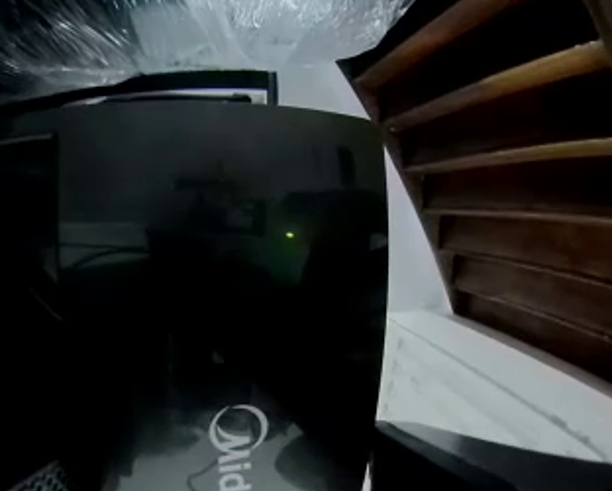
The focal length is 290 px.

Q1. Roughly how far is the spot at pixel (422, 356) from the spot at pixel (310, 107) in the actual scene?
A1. 2.13 m.

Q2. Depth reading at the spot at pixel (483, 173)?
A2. 1.42 m.

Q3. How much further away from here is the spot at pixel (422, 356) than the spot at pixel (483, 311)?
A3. 0.60 m.

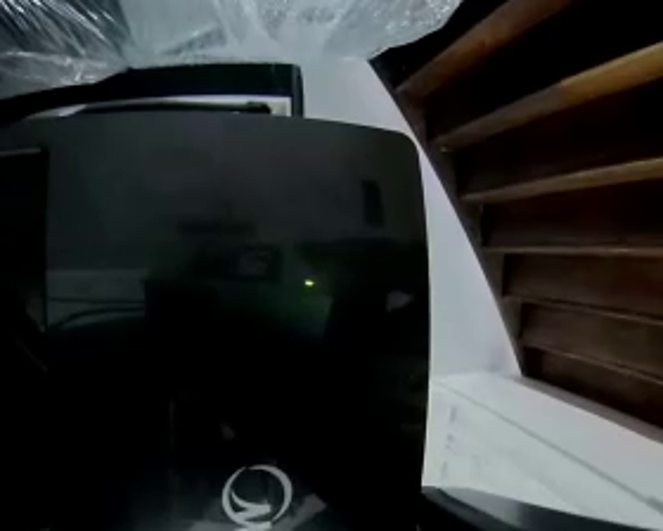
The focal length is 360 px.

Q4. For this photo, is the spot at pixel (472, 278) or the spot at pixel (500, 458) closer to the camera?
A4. The spot at pixel (472, 278).

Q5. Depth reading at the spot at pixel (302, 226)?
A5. 0.07 m.

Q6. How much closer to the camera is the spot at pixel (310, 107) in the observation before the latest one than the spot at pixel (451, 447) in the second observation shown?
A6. 0.96 m.

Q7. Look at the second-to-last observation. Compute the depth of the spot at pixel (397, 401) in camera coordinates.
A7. 2.68 m.

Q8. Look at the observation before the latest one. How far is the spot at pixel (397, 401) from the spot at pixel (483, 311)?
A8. 1.38 m.

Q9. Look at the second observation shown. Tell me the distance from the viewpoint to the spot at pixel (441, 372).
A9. 1.93 m.

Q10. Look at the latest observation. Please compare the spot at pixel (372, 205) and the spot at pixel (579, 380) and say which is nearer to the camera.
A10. The spot at pixel (372, 205).

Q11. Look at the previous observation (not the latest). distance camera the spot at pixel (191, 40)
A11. 0.41 m.

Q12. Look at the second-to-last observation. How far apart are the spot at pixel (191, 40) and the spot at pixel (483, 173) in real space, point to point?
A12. 1.45 m.

